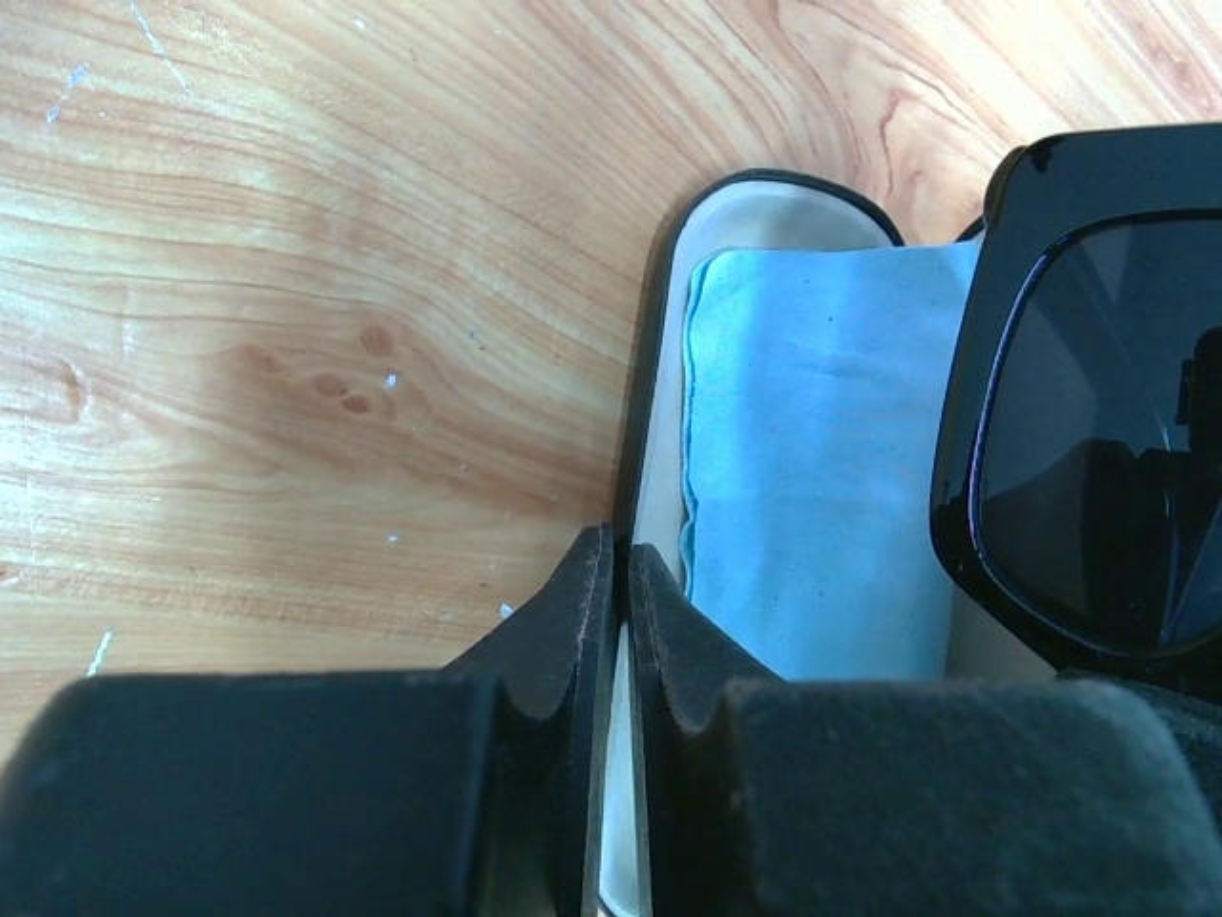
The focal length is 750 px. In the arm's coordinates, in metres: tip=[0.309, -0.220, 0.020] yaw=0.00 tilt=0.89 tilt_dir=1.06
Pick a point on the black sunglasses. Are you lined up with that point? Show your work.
Black sunglasses: at (1089, 440)
Where the gripper would land if it went straight down: (595, 547)
Error right in the image ~ 0.027 m
Error up in the image ~ 0.030 m
Image right, in the arm's axes = (cos(yaw), sin(yaw)) = (cos(0.00), sin(0.00)) = (1.000, 0.000)
Image up, in the arm's axes = (-sin(yaw), cos(yaw)) = (0.000, 1.000)
Move = error right * image right + error up * image up = 0.027 * (1.000, 0.000) + 0.030 * (0.000, 1.000) = (0.027, 0.030) m
Goal = tip + move = (0.309, -0.220) + (0.027, 0.030) = (0.336, -0.190) m
Distance to move = sqrt(0.027**2 + 0.030**2) = 0.040 m
Lined up (within 0.02 m)? 0.040 >= 0.02, so no
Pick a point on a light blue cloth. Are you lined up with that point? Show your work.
Light blue cloth: at (821, 461)
Where the gripper would land if it went straight down: (595, 547)
Error right in the image ~ 0.051 m
Error up in the image ~ 0.018 m
Image right, in the arm's axes = (cos(yaw), sin(yaw)) = (cos(0.00), sin(0.00)) = (1.000, 0.000)
Image up, in the arm's axes = (-sin(yaw), cos(yaw)) = (0.000, 1.000)
Move = error right * image right + error up * image up = 0.051 * (1.000, 0.000) + 0.018 * (0.000, 1.000) = (0.051, 0.018) m
Goal = tip + move = (0.309, -0.220) + (0.051, 0.018) = (0.360, -0.202) m
Distance to move = sqrt(0.051**2 + 0.018**2) = 0.054 m
Lined up (within 0.02 m)? 0.054 >= 0.02, so no
